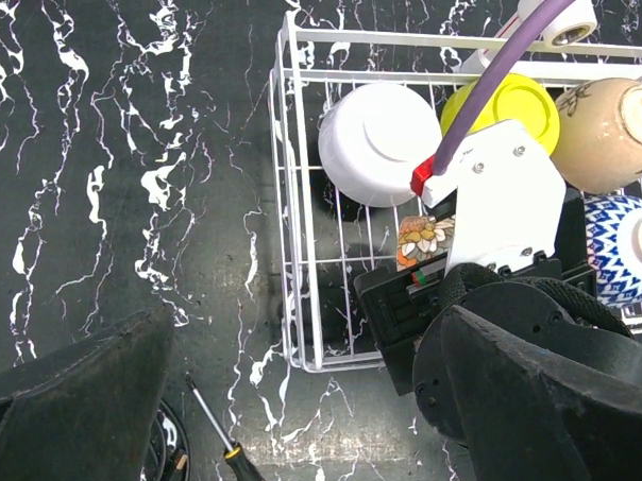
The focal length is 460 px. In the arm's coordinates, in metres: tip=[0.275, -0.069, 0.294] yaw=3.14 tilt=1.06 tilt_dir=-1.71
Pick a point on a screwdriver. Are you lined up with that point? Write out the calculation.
Screwdriver: pixel (251, 480)
Spot straight below the gripper: (236, 328)
Offset right in the picture ≈ 0.014 m
Offset up in the picture ≈ -0.129 m
Picture right, in the arm's axes = (cos(yaw), sin(yaw)) = (cos(3.14), sin(3.14)) = (-1.000, 0.002)
Picture up, in the arm's axes = (-sin(yaw), cos(yaw)) = (-0.002, -1.000)
Move = offset right × picture right + offset up × picture up = 0.014 × (-1.000, 0.002) + (-0.129) × (-0.002, -1.000) = (-0.014, 0.129) m
Target = tip + move = (0.275, -0.069) + (-0.014, 0.129) = (0.261, 0.060) m
Distance to move = √((-0.014)² + 0.129²) = 0.130 m
Lined up (within 0.02 m)? 0.130 ≥ 0.02, so no
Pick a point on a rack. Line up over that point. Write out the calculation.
Rack: pixel (339, 236)
Spot straight below the gripper: (236, 328)
Offset right in the picture ≈ 0.096 m
Offset up in the picture ≈ 0.089 m
Picture right, in the arm's axes = (cos(yaw), sin(yaw)) = (cos(3.14), sin(3.14)) = (-1.000, 0.002)
Picture up, in the arm's axes = (-sin(yaw), cos(yaw)) = (-0.002, -1.000)
Move = offset right × picture right + offset up × picture up = 0.096 × (-1.000, 0.002) + 0.089 × (-0.002, -1.000) = (-0.096, -0.089) m
Target = tip + move = (0.275, -0.069) + (-0.096, -0.089) = (0.179, -0.158) m
Distance to move = √((-0.096)² + (-0.089)²) = 0.131 m
Lined up before the move (within 0.02 m)? 0.131 ≥ 0.02, so no
